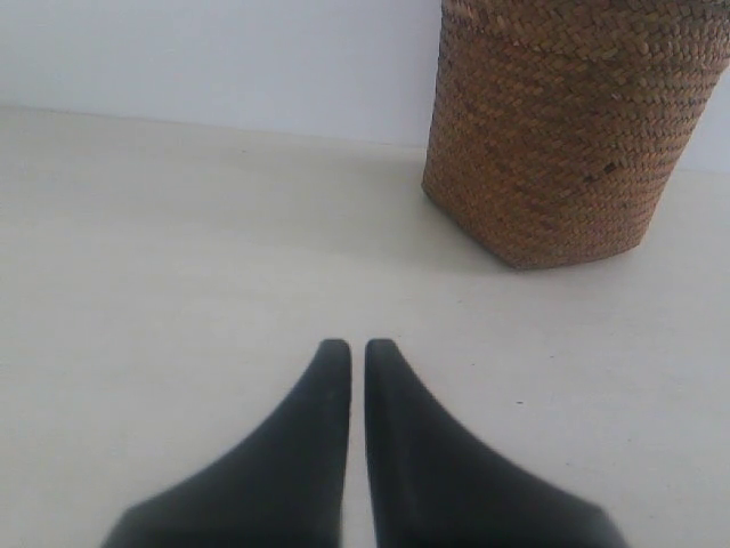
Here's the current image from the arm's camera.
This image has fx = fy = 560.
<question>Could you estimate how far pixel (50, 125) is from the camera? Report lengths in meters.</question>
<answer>0.609</answer>
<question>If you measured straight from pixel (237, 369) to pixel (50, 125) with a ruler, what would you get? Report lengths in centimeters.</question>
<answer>41.5</answer>
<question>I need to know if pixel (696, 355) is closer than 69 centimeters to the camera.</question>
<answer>yes</answer>
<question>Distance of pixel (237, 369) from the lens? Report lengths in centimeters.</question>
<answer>35.7</answer>
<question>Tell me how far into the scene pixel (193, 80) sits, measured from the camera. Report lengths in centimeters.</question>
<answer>62.5</answer>
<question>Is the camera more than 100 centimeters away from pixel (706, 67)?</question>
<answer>no</answer>
